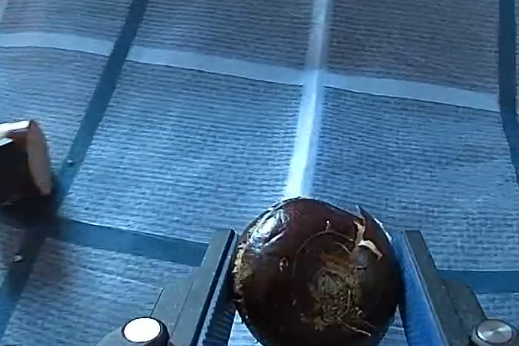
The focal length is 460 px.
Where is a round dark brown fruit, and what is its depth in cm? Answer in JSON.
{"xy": [315, 271], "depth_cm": 10.0}
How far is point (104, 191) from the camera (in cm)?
17.9
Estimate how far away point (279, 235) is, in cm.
10.5
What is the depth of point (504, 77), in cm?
23.4
